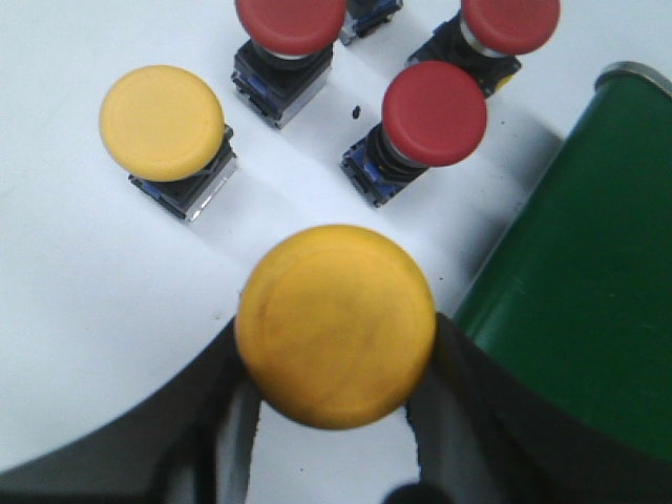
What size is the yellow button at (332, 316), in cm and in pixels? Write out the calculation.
Real span ≈ 3.9 cm
Edge pixels: (292, 236), (382, 416)
Span in pixels = √((382 - 292)² + (416 - 236)²) = 201 px
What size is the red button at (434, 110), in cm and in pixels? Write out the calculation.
Real span ≈ 3.7 cm
Edge pixels: (434, 61), (434, 165)
Span in pixels = 165 - 61 = 104 px
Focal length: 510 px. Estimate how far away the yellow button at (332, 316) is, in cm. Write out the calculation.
Distance = focal length · real span / span in pixels = 510 · 3.9 / 201 = 9.9 cm
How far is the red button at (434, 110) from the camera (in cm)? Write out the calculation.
Distance = focal length · real span / span in pixels = 510 · 3.7 / 104 = 18.1 cm
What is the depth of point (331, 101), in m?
0.256
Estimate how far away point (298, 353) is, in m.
0.098
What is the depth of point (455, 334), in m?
0.107
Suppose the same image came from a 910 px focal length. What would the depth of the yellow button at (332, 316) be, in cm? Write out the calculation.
Distance = focal length · real span / span in pixels = 910 · 3.9 / 201 = 17.7 cm
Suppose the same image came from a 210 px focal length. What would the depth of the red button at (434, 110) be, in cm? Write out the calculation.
Distance = focal length · real span / span in pixels = 210 · 3.7 / 104 = 7.5 cm
